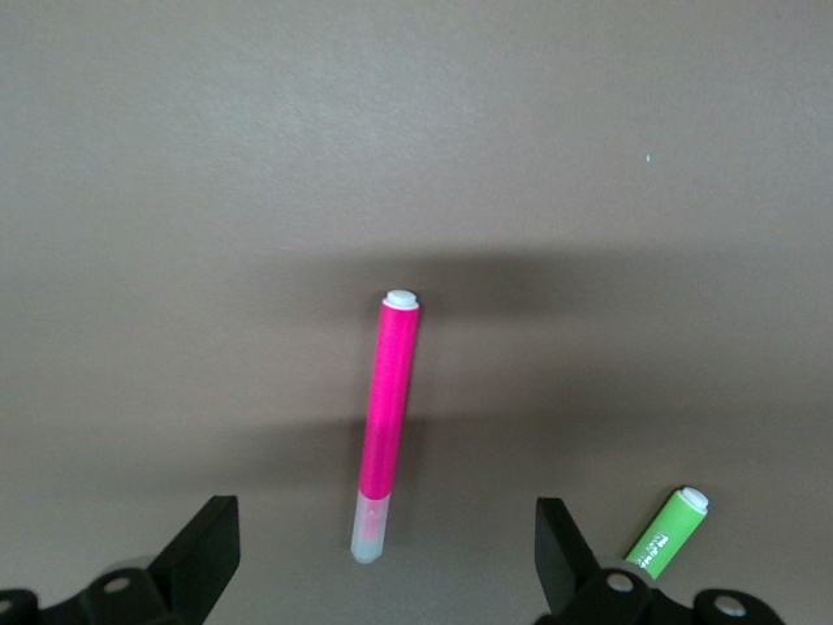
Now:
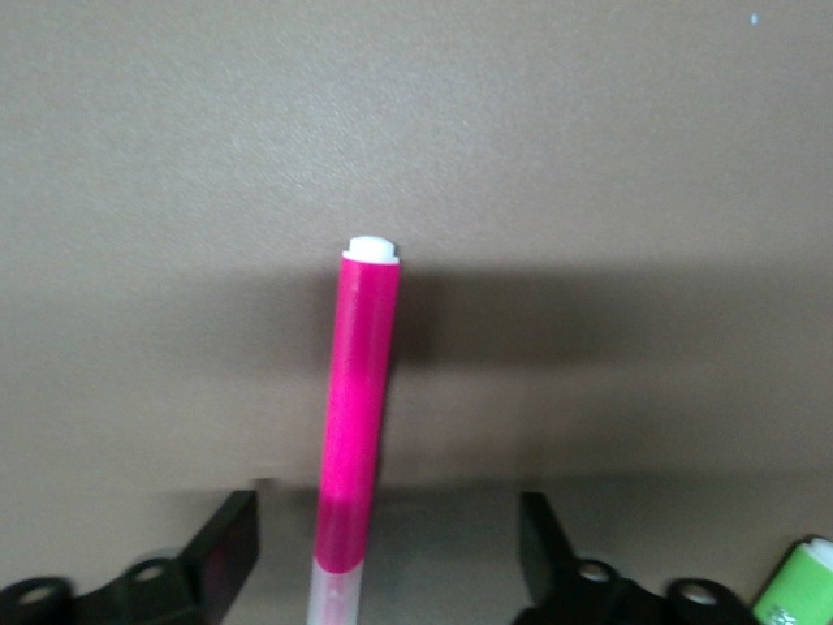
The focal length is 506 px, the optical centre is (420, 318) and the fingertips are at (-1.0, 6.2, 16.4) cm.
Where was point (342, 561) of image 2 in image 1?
[378, 491]
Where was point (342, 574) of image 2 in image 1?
[378, 500]
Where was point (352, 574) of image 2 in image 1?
[384, 500]
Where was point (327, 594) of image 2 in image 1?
[367, 514]
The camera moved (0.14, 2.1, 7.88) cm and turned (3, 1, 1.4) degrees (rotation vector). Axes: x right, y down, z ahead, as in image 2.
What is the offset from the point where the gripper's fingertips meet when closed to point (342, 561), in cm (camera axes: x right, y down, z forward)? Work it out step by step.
In image 1: (378, 491)
Lens distortion: small
Corrected for the turn = (378, 491) rotated by (-3, -1, -1.4) degrees = (373, 523)
Disparity in y = 523 - 561 = -38 px
Pixels from centre = 523 - 318 = 205 px
Depth = (focal length * move down - pixels from centre * move ahead) / disparity = (506 * 2.1 - 205 * 7.88) / (-38) = (1062.6 - 1615.4) / (-38) = -552.8 / (-38) = 14.5 cm
Right of the camera = (x - centre x) * depth / focal length = (342 - 420) * 14.5 / 506 = -2.2 cm
Down from the camera = (y - centre y) * depth / focal length = (561 - 318) * 14.5 / 506 = 7.0 cm
Offset = (right, down, depth) - fingertips = (-2.2, 7.0, 14.5) - (-1.0, 6.2, 16.4) = (-1.2, 0.8, -1.9) cm
Between the fingers? yes
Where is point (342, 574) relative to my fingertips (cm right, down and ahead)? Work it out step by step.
In image 1: (378, 500)
Lens distortion: small
Corrected for the turn = (378, 500) rotated by (-3, -1, -1.4) degrees = (373, 532)
Disparity in y = 532 - 574 = -42 px
Pixels from centre = 532 - 318 = 214 px
Depth = (focal length * move down - pixels from centre * move ahead) / disparity = (506 * 2.1 - 214 * 7.88) / (-42) = (1062.6 - 1686.32) / (-42) = -623.72 / (-42) = 14.9 cm
Right of the camera = (x - centre x) * depth / focal length = (342 - 420) * 14.9 / 506 = -2.3 cm
Down from the camera = (y - centre y) * depth / focal length = (574 - 318) * 14.9 / 506 = 7.5 cm
Offset = (right, down, depth) - fingertips = (-2.3, 7.5, 14.9) - (-1.0, 6.2, 16.4) = (-1.3, 1.3, -1.5) cm
Between the fingers? maybe
